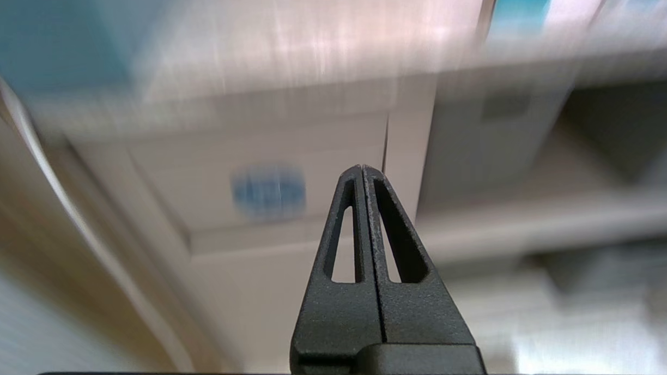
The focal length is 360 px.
**Question:** Estimate the true distance between the point at (612, 242) and the point at (214, 73). Answer in mm. Answer in JSON.
**Answer:** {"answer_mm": 891}

**Question:** How far is the point at (504, 344) from me, looking through this camera in mm? Answer in JSON.
**Answer:** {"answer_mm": 986}

**Question:** What is the depth value of the point at (212, 192) in mm? Answer in JSON.
**Answer:** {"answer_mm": 483}

**Question:** If you measured straight from the point at (504, 344) to the point at (469, 62) with a ruler, what would you get in mm? Answer in JSON.
**Answer:** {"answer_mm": 909}

**Question:** the depth at the point at (64, 141) in mm? Answer in JSON.
**Answer:** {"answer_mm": 382}

**Question:** Has the point at (174, 70) got more than 700 millimeters of space between it and the camera? Answer in JSON.
**Answer:** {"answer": false}

